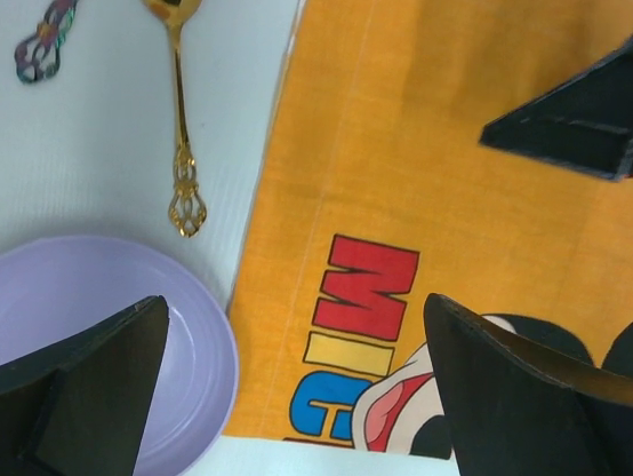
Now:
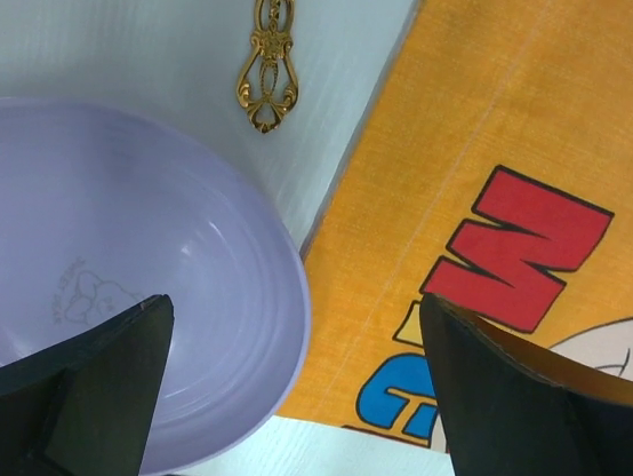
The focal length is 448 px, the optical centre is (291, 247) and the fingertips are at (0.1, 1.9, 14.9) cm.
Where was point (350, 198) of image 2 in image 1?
[250, 269]
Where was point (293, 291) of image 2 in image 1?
[224, 337]
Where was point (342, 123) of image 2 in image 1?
[236, 225]
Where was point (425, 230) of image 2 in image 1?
[303, 281]
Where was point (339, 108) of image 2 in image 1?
[233, 217]
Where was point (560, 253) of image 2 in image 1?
[393, 282]
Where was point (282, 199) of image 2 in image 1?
[208, 278]
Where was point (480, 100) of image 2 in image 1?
[314, 199]
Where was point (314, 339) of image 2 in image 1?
[247, 369]
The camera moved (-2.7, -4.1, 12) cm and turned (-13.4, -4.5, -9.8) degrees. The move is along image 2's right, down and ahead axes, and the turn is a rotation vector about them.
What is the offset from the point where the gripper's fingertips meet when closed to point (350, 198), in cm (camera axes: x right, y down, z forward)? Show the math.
In image 1: (250, 269)
Lens distortion: small
With the camera's turn undone = (250, 269) rotated by (13.4, 4.5, 9.8) degrees = (291, 159)
Parallax in x = 291 - 350 = -59 px
Pixels from centre = 291 - 291 = 0 px
Depth = (focal length * move right - pixels from centre * move ahead) / parallax = (448 * (-2.7) - 0 * 12) / (-59) = (-1209.6 - 0) / (-59) = -1209.6 / (-59) = 20.5 cm
Right of the camera = (x - centre x) * depth / focal length = (350 - 291) * 20.5 / 448 = 2.7 cm
Down from the camera = (y - centre y) * depth / focal length = (198 - 247) * 20.5 / 448 = -2.2 cm
From the fingertips = (right, down, depth) - fingertips = (2.7, -2.2, 20.5) - (0.1, 1.9, 14.9) = (2.6, -4.1, 5.6) cm
Is that point where the fingertips would close? no
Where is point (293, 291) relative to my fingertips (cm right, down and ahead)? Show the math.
In image 1: (224, 337)
Lens distortion: small
With the camera's turn undone = (224, 337) rotated by (13.4, 4.5, 9.8) degrees = (255, 222)
Parallax in y = 222 - 291 = -69 px
Pixels from centre = 222 - 247 = -25 px
Depth = (focal length * move down - pixels from centre * move ahead) / parallax = (448 * (-4.1) - (-25) * 12) / (-69) = (-1836.8 - (-300)) / (-69) = -1536.8 / (-69) = 22.3 cm
Right of the camera = (x - centre x) * depth / focal length = (293 - 291) * 22.3 / 448 = 0.1 cm
Down from the camera = (y - centre y) * depth / focal length = (291 - 247) * 22.3 / 448 = 2.2 cm
From the fingertips = (right, down, depth) - fingertips = (0.1, 2.2, 22.3) - (0.1, 1.9, 14.9) = (0.0, 0.3, 7.4) cm
Is that point where the fingertips would close? no
